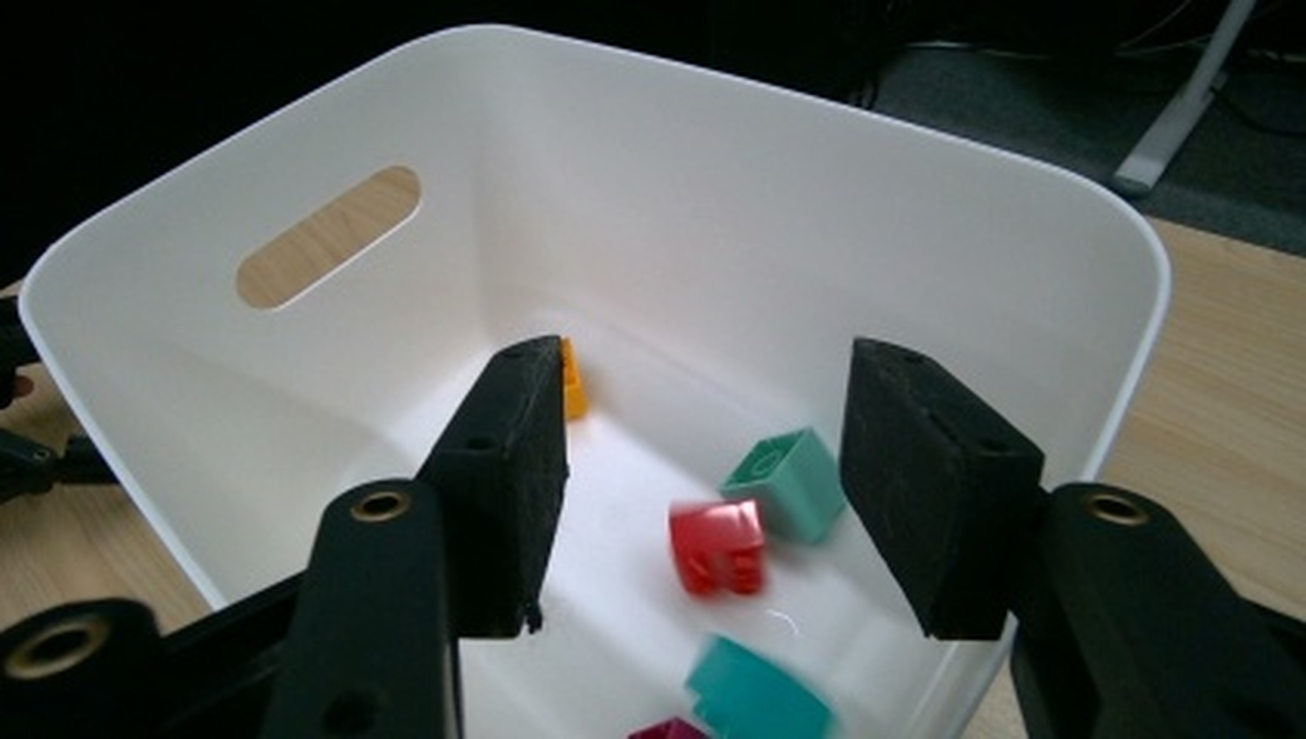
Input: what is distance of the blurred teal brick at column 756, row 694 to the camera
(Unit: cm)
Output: 20.6 centimeters.
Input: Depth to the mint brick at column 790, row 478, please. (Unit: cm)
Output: Close to 24.0 centimeters.
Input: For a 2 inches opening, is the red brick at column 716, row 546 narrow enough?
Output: Yes
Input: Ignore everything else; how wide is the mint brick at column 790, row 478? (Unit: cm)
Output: Maybe 4.0 centimeters.
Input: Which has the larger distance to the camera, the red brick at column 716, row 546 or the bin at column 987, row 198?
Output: The red brick is more distant.
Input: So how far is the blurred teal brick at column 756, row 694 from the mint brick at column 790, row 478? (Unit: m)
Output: 0.072 meters
